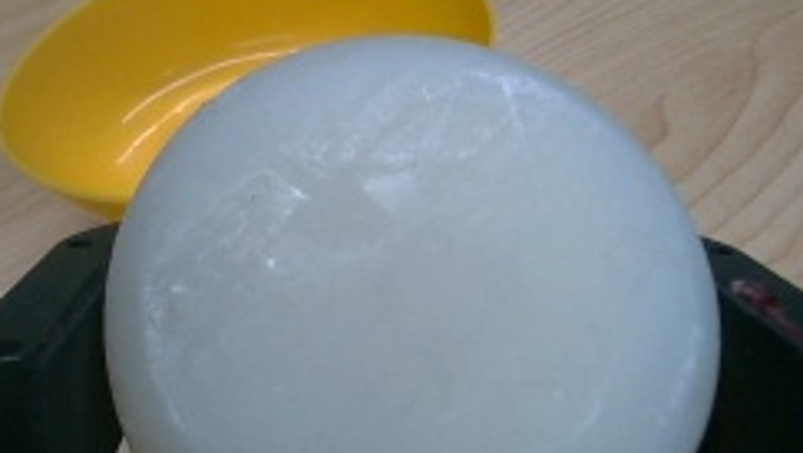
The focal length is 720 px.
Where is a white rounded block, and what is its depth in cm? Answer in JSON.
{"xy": [411, 302], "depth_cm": 6.9}
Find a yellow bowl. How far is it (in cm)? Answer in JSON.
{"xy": [226, 8], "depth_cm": 19.8}
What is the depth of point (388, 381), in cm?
6.7
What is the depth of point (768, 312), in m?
0.075
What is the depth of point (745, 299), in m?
0.078
